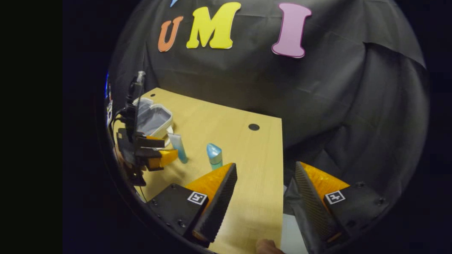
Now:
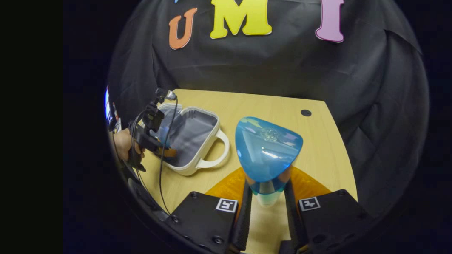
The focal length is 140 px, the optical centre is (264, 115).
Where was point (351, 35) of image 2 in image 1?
[316, 49]
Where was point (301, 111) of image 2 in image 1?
[249, 125]
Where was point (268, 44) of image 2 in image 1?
[227, 58]
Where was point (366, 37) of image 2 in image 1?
[336, 52]
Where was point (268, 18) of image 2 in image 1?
[231, 33]
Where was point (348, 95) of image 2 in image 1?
[309, 114]
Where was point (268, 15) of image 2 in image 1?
[232, 30]
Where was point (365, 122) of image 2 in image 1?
[330, 144]
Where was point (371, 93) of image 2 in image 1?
[338, 114]
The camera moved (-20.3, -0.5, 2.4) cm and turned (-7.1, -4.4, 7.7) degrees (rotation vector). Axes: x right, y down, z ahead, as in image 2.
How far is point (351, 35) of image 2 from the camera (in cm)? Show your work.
In image 1: (316, 49)
Lens distortion: too large to triangulate
Estimated depth ≈ 51.8 cm
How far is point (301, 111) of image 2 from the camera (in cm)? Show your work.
In image 1: (249, 125)
Lens distortion: small
Without the rotation = (249, 125) rotated by (7.1, 4.4, -7.7) degrees = (260, 109)
Disparity in x = 260 - 301 = -41 px
Pixels from centre = 260 - 264 = -4 px
Depth = (focal length × move right - pixels from centre × move ahead) / disparity = (140 × (-20.3) - (-4) × 2.4) / (-41) = (-2842 - (-9.6)) / (-41) = -2832.4 / (-41) = 69.1 cm
